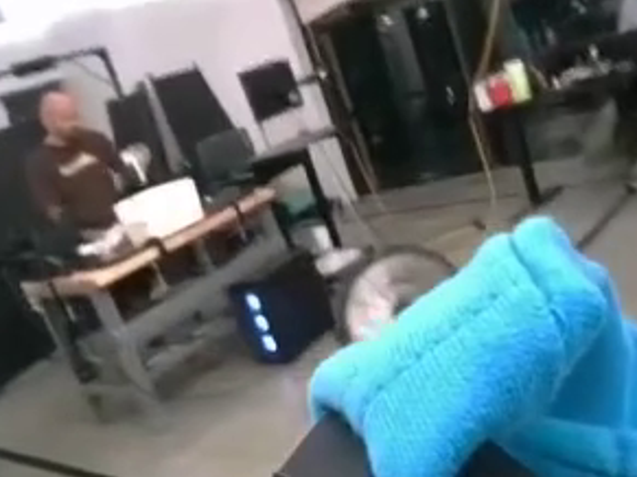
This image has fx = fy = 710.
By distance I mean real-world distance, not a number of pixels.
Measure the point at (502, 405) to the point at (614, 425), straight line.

roughly 2.9 centimeters

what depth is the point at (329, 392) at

roughly 8.7 centimeters

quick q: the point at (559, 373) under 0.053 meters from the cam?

no

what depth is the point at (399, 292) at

roughly 318.5 centimeters

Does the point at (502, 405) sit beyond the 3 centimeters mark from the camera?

yes

